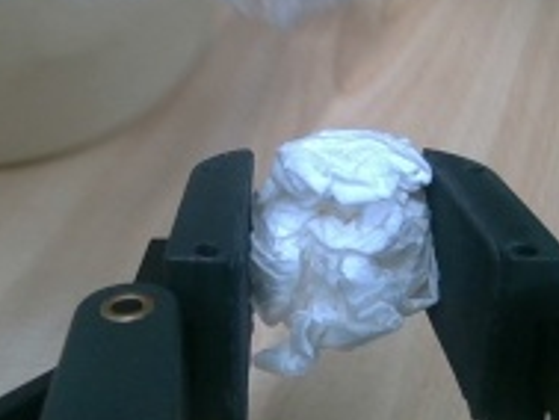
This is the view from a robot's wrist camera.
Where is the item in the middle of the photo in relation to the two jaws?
Between them
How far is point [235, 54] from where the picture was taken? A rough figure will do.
20 centimetres
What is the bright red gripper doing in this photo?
The gripper is black, not red; it's holding something
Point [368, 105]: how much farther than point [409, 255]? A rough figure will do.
10 centimetres
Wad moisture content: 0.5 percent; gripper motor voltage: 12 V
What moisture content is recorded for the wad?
0.5 percent
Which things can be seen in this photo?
Gripper jaws, crumpled white wad, wood-grain surface, pale rounded object, blurry whitish item
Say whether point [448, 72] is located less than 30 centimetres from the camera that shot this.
Yes
